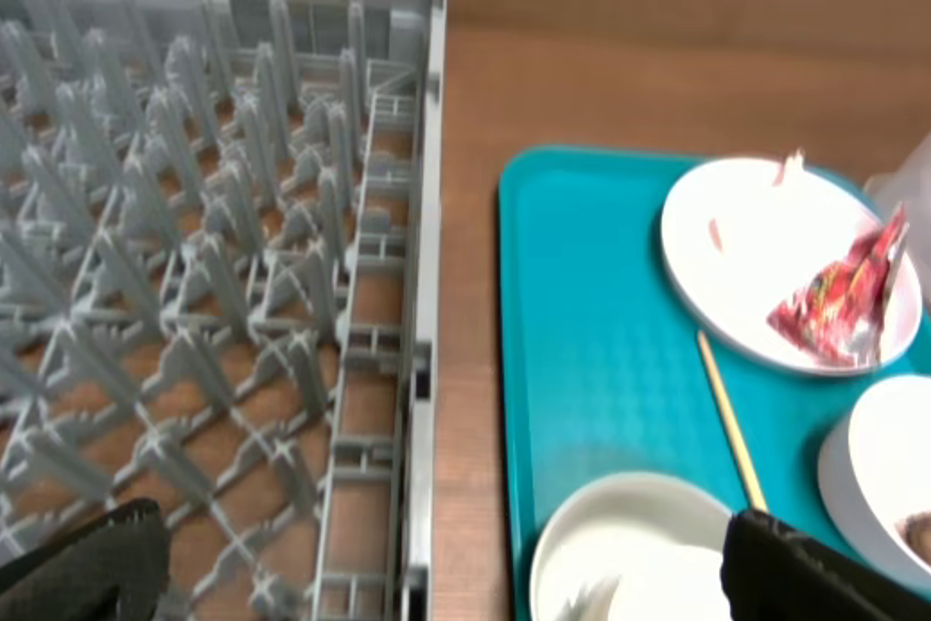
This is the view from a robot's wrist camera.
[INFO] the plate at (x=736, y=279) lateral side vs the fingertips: right
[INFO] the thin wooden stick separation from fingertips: 31.4 cm
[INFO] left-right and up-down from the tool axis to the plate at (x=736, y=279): 20.7 cm to the right, 8.2 cm down
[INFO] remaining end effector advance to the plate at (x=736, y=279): 31.8 cm
